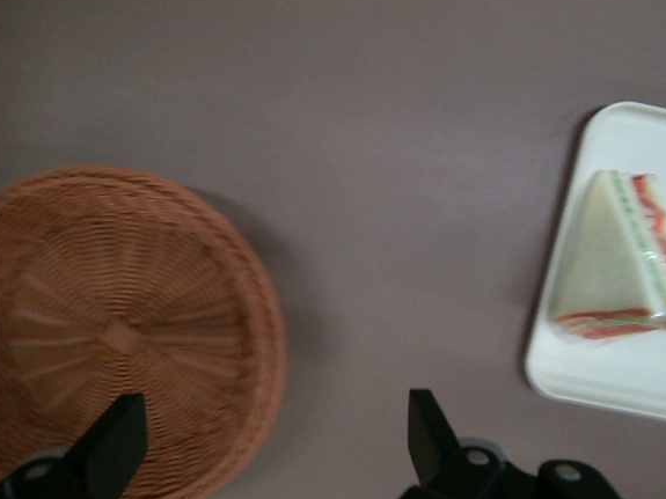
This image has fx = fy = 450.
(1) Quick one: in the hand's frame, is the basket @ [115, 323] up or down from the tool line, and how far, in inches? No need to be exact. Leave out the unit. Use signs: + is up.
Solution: -2
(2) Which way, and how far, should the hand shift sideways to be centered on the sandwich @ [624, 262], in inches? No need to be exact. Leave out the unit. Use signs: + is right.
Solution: 9
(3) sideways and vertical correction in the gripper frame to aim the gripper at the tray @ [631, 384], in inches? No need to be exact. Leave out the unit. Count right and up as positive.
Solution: (11, -4)
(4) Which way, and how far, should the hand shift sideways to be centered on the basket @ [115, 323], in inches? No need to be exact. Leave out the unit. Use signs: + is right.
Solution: -7
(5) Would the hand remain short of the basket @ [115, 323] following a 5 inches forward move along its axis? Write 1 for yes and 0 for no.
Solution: 1
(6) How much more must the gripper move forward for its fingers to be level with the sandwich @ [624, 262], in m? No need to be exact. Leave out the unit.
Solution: 0.19
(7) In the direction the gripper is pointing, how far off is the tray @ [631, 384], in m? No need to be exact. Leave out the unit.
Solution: 0.23
